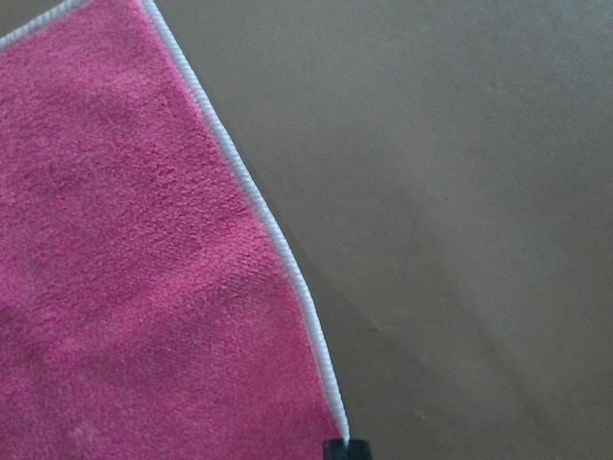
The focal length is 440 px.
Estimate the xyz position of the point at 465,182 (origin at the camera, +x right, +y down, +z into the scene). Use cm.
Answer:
(6.6, -1.9, 18.6)

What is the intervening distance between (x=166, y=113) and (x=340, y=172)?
81mm

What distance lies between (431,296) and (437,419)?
0.051m

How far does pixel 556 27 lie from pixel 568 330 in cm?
12.6

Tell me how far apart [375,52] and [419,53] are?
0.72 inches

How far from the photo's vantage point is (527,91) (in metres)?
0.185

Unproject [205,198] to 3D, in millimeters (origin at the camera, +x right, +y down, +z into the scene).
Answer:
(-45, -13, 193)

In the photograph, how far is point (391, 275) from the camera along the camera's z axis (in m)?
0.188

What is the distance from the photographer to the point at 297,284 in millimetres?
188

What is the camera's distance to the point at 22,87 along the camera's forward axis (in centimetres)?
20.2

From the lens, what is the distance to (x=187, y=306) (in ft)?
0.623

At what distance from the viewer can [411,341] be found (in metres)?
0.186

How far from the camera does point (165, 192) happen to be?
19.4 cm

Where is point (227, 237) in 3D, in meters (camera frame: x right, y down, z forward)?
(-0.035, 0.004, 0.190)

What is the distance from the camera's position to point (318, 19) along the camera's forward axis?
19.4cm

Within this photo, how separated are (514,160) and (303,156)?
8.9 centimetres

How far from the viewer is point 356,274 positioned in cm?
18.9

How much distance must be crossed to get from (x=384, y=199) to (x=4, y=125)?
17.6cm
